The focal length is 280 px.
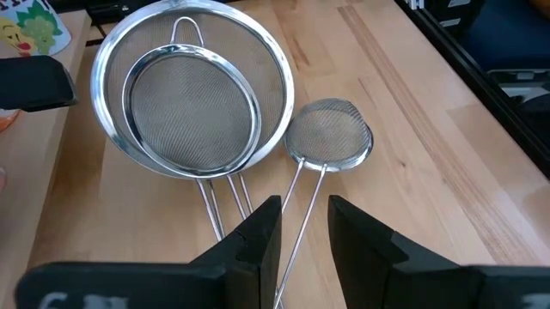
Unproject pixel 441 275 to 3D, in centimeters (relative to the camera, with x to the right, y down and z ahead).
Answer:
(2.6, 1.8, 4.3)

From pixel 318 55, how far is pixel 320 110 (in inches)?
5.63

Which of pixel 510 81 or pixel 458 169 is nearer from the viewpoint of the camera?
pixel 458 169

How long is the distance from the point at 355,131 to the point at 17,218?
11.12 inches

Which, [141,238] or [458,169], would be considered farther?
[458,169]

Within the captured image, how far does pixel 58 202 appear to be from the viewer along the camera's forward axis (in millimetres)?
270

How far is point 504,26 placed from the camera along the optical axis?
30.47 inches

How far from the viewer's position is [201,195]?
267 millimetres

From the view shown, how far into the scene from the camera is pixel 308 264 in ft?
0.749

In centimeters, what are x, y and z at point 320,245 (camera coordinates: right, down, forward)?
(3.6, 7.4, 23.6)

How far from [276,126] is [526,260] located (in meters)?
0.236

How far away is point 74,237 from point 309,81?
0.294 m

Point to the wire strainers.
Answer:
[193,112]

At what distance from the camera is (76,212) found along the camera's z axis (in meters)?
0.263

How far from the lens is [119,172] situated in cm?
28.5

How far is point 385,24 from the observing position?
40.0cm

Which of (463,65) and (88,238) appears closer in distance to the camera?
(88,238)

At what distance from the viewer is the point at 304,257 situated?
0.761 feet
